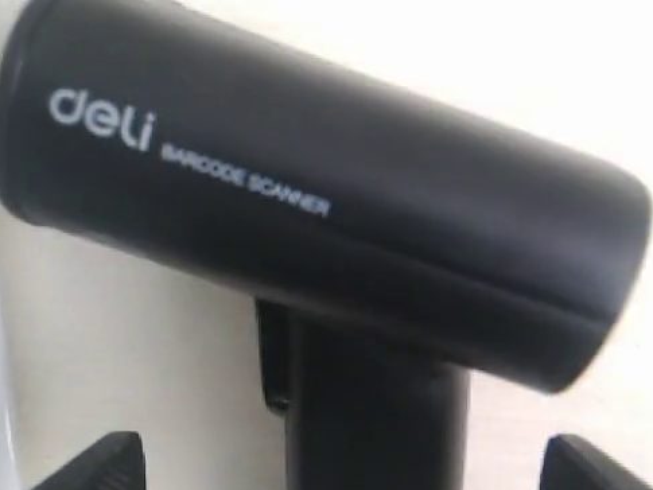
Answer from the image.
### Give the sideways, vertical and forward/back distances from the fingertips to the black barcode scanner @ column 414, row 241.
A: right 0.009 metres, up 0.048 metres, back 0.009 metres
B: right 0.009 metres, down 0.048 metres, back 0.009 metres
A

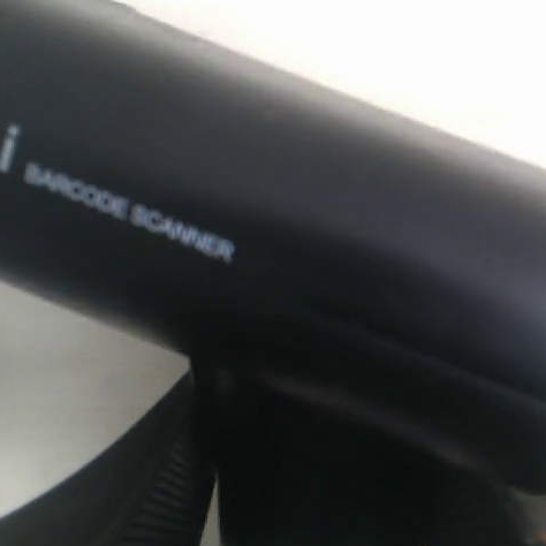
### Give the sideways, vertical and forward/back distances from the fingertips to the black barcode scanner @ column 419, row 285.
A: right 0.011 metres, up 0.047 metres, back 0.041 metres
B: right 0.011 metres, down 0.047 metres, back 0.041 metres
A

